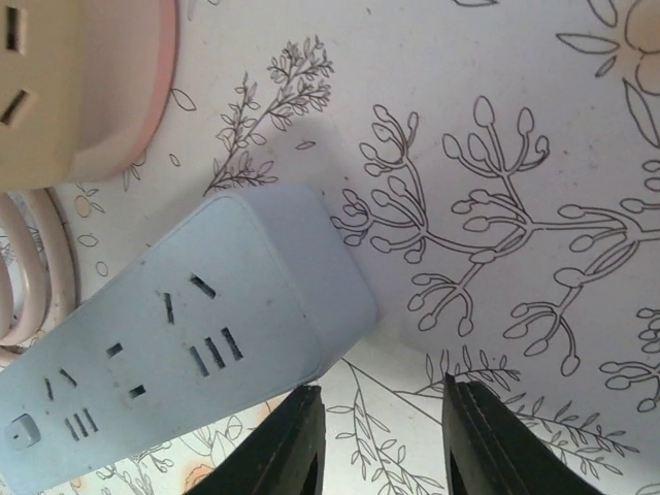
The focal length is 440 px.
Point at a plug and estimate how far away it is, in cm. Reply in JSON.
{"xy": [231, 315], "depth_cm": 9.6}
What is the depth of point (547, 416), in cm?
9.9
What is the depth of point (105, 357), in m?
0.12
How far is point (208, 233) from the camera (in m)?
0.09
